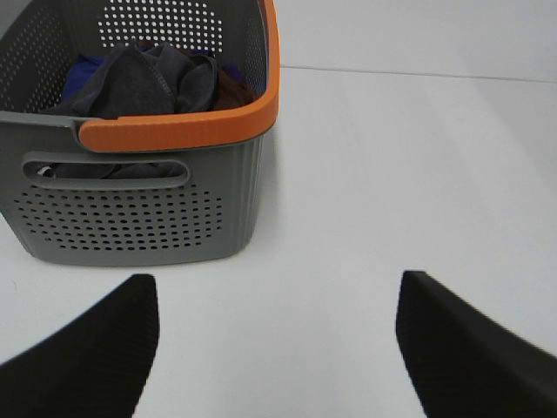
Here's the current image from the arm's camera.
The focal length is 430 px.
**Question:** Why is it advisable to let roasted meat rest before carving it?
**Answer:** Resting allows the juices to redistribute, so that less liquid is lost when the meat is cut.

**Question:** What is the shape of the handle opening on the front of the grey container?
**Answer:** Elongated, with rounded ends

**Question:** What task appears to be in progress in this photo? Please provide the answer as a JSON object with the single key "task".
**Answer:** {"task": "handling laundry, possibly taking items from a container or putting them into it"}

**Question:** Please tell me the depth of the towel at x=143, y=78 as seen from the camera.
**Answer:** 44.3 centimeters

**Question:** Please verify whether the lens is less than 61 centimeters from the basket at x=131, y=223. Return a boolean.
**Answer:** True

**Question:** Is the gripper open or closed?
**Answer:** The gripper is open, with its two fingers set apart.

